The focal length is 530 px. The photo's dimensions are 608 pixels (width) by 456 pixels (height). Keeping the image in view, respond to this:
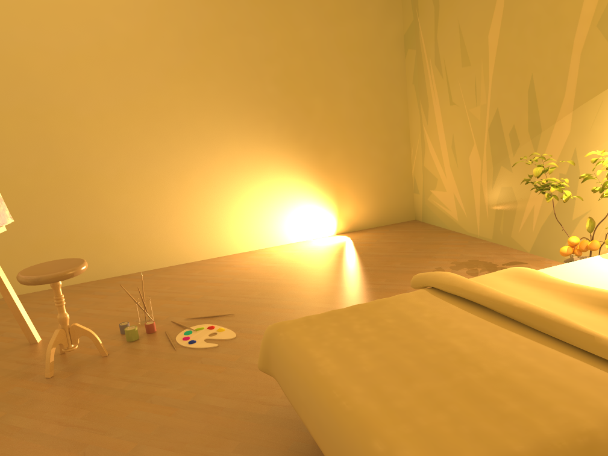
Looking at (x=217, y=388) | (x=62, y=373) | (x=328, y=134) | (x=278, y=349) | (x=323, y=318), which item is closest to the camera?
(x=278, y=349)

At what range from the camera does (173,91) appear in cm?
448

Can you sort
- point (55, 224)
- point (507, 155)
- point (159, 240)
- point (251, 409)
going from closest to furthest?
point (251, 409), point (507, 155), point (55, 224), point (159, 240)

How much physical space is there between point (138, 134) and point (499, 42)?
2.91m

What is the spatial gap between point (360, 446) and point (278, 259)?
3272 millimetres

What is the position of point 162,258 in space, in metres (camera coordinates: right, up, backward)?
(-1.24, -0.26, -4.69)

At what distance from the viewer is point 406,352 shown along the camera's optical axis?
1.73 m

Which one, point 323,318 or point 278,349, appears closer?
point 278,349

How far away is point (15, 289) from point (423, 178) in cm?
374

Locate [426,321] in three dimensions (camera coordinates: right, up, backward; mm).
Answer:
(446, -340, -1948)

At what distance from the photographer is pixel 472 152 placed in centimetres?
443

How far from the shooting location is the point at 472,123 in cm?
435

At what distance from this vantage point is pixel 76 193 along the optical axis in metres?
4.37

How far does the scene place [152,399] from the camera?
2.46 meters

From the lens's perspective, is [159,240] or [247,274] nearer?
[247,274]

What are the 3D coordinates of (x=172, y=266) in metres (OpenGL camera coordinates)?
(-1.16, -0.34, -4.71)

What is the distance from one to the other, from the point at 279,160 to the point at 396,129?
1.23m

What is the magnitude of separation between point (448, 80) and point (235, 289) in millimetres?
2518

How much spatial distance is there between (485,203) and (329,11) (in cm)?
220

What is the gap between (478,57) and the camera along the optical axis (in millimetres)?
4152

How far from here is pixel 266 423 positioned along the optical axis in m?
2.17

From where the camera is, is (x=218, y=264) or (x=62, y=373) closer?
(x=62, y=373)

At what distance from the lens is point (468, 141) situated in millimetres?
4447
